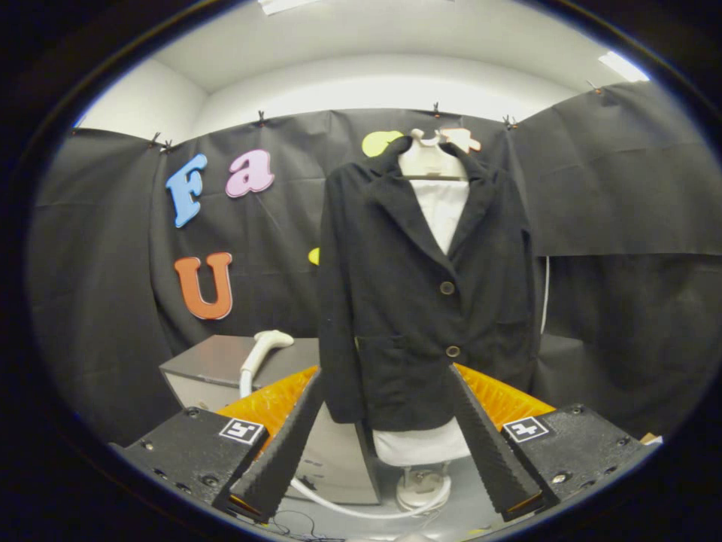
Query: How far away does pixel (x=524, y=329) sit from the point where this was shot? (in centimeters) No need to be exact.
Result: 37 centimetres, roughly.
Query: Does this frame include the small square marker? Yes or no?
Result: yes
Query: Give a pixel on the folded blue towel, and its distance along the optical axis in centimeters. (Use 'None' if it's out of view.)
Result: None
